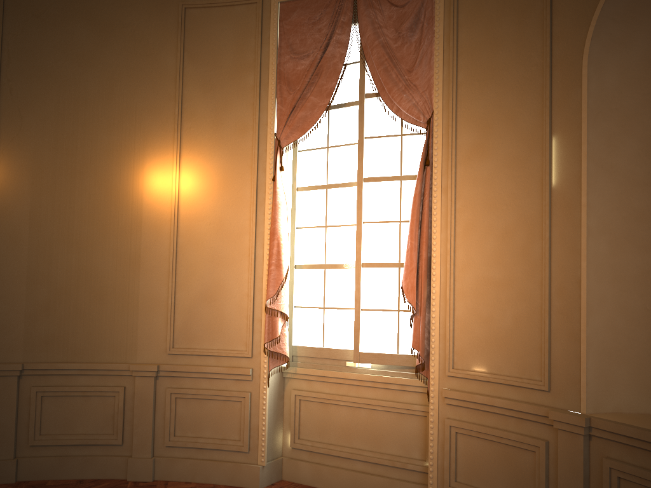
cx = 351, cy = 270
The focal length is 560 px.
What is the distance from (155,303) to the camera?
444 cm

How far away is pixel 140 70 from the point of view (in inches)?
179

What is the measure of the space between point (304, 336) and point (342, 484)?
1.13 meters

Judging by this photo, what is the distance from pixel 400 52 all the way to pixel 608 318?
225cm

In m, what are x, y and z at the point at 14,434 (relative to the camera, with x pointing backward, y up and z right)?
(-4.24, -1.24, -2.54)

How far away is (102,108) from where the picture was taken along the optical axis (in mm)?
4504

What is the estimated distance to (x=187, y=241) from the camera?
445 centimetres

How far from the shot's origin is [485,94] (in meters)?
3.42

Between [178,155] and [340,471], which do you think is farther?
[178,155]

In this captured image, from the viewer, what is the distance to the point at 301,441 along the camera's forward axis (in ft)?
14.3

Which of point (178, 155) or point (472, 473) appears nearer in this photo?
point (472, 473)

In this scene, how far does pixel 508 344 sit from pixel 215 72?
3.08 m

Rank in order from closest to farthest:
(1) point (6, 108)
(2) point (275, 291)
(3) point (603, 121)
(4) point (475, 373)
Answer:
1. (3) point (603, 121)
2. (4) point (475, 373)
3. (2) point (275, 291)
4. (1) point (6, 108)

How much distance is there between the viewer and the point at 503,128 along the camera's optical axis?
3.31 m

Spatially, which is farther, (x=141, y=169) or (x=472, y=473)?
(x=141, y=169)

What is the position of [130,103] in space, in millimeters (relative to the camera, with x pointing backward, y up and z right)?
(-4518, 1337, -1775)

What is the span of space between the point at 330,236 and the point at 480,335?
4.91 feet

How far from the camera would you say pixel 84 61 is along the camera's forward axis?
14.8 ft

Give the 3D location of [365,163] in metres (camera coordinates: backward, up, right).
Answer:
(-4.11, 0.78, 0.10)

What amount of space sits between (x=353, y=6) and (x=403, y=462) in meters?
3.30

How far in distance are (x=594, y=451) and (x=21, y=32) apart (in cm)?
495

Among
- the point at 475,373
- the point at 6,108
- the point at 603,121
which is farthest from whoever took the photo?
the point at 6,108

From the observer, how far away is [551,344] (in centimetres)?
300
